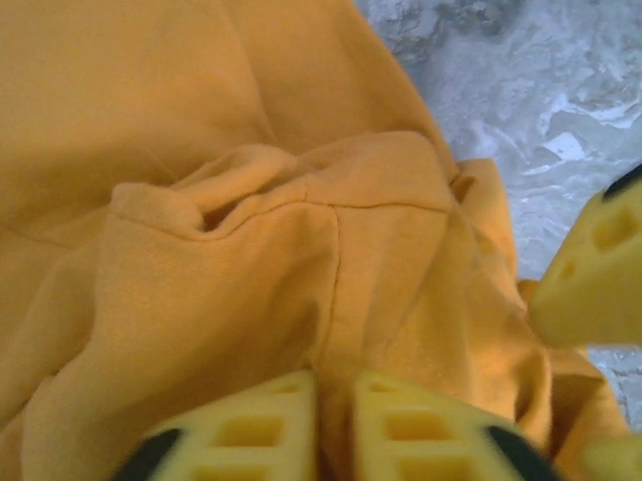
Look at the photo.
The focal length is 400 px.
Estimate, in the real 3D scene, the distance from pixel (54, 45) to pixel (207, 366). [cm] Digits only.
13.1
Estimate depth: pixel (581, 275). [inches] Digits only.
3.6
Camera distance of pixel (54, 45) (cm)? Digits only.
13.9
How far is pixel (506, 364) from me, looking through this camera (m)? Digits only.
0.121
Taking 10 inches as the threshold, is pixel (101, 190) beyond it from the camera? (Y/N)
N
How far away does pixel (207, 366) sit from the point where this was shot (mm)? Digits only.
89
